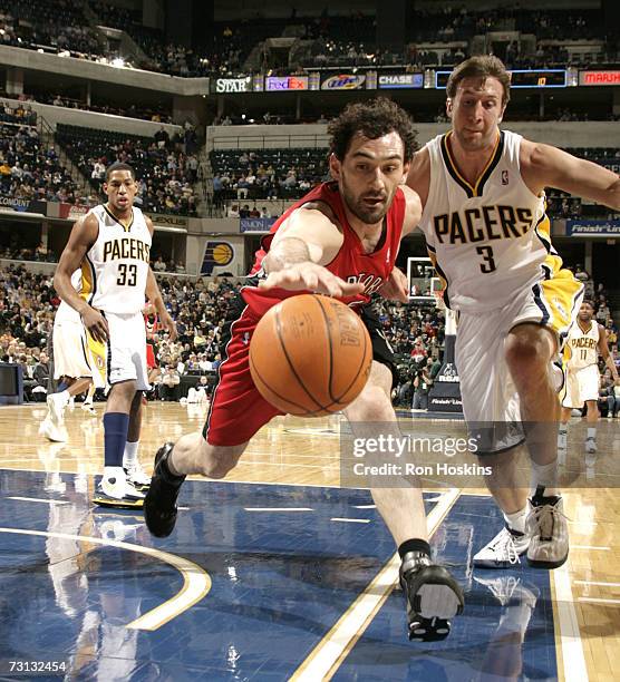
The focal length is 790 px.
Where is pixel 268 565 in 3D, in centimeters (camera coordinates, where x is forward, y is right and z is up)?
(369, -20, -105)

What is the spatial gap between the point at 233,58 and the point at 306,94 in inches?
187

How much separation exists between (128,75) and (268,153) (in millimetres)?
6656

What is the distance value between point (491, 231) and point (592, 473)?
4875 mm

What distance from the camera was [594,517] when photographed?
5.21 meters

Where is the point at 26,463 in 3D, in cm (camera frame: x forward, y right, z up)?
(709, -255, -110)

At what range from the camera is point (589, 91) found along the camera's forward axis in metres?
31.4

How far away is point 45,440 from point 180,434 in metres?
1.81

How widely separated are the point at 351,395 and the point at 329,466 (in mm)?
5103

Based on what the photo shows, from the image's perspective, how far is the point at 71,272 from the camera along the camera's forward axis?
5.32 meters

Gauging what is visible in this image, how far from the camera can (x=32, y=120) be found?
29.9 metres

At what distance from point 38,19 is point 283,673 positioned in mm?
35105

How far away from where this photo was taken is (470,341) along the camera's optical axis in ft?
13.0

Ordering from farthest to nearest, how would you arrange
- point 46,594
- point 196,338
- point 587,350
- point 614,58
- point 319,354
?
point 614,58 → point 196,338 → point 587,350 → point 46,594 → point 319,354

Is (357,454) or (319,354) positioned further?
(357,454)

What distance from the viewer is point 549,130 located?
29938 mm

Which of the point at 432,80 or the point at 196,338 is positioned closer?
the point at 196,338

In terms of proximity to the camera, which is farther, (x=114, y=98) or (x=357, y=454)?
(x=114, y=98)

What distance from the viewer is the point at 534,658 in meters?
2.56

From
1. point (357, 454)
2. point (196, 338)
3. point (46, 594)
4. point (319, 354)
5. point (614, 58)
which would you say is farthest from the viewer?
point (614, 58)

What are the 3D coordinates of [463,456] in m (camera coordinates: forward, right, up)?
(8.88, 1.73, -1.30)

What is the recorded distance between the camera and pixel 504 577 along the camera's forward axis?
11.8 feet

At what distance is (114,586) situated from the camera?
3223mm
